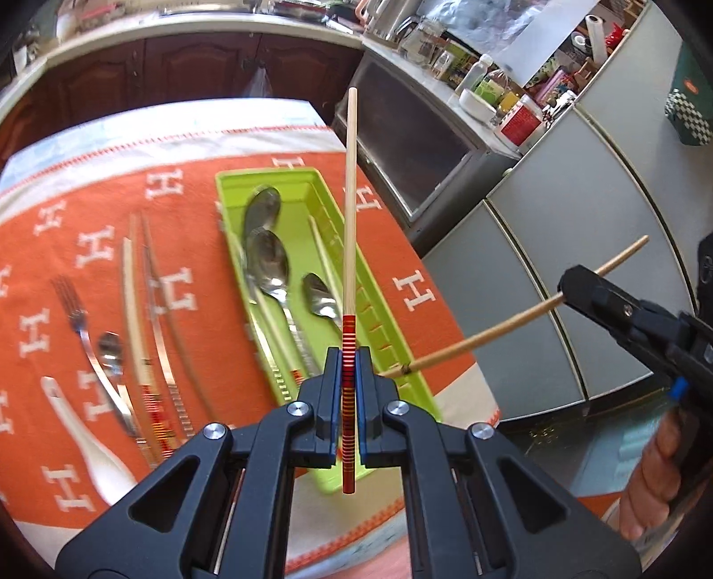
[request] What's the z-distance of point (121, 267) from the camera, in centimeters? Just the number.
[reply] 20.0
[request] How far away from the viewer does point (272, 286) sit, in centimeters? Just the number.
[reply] 24.6
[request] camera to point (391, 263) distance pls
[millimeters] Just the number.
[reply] 335
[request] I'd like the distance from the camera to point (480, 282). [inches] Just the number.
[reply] 25.0
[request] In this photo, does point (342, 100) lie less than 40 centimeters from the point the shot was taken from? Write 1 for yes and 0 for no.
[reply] 0
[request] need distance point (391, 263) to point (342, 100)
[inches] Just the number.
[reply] 34.7
